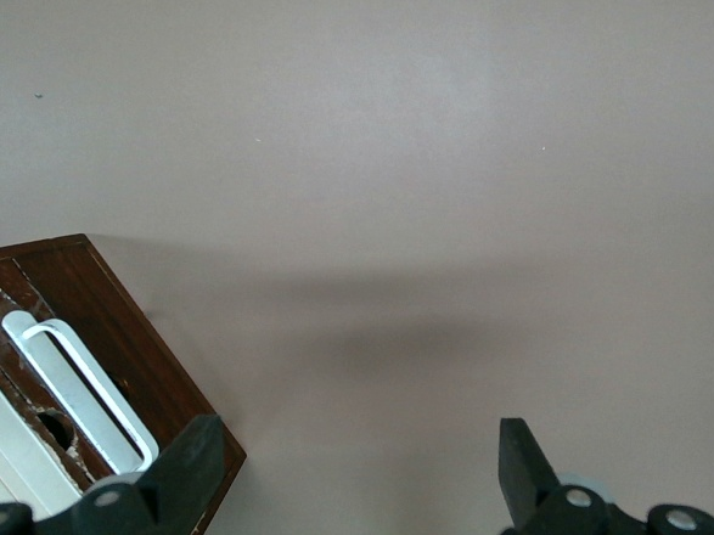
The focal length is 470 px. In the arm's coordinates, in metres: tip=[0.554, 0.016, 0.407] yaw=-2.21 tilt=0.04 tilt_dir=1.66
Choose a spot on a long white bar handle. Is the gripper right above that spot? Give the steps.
Long white bar handle: pixel (114, 401)
Going straight down, the gripper lands at: (390, 227)
Gap right in the picture ≈ -0.260 m
Gap up in the picture ≈ -0.143 m
Picture right, in the arm's axes = (cos(yaw), sin(yaw)) = (cos(-2.21), sin(-2.21)) = (-0.597, -0.803)
Picture up, in the arm's axes = (-sin(yaw), cos(yaw)) = (0.803, -0.597)
Move = gap right * picture right + gap up * picture up = -0.260 * (-0.597, -0.803) + (-0.143) * (0.803, -0.597) = (0.040, 0.294) m
Target = tip + move = (0.554, 0.016) + (0.040, 0.294) = (0.594, 0.310) m
Length of the move = sqrt(0.040^2 + 0.294^2) = 0.297 m
Lined up (within 0.02 m)? 0.297 >= 0.02, so no
